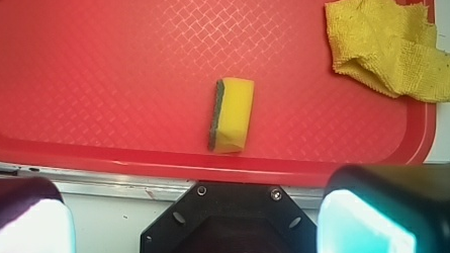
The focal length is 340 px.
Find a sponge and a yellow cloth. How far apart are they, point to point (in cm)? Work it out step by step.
Sponge: at (234, 114), depth ≈ 25.0 cm
Yellow cloth: at (395, 48), depth ≈ 28.6 cm
Offset in the image plane ≈ 15.8 cm
Depth offset = 28.6 - 25.0 = 3.6 cm
Straight-line distance = √(offset in the image plane² + depth offset²) = √(15.8² + 3.6²) = 16.2 cm
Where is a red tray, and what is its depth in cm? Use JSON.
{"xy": [130, 32], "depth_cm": 30.3}
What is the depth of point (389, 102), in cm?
29.3
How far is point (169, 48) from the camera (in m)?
0.301
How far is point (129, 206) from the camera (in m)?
0.290
